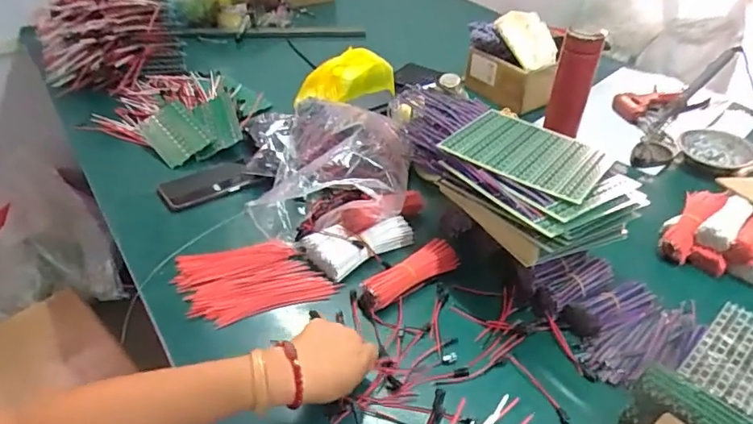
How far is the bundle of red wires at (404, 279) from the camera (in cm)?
70.2
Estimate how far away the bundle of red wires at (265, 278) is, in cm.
70.3
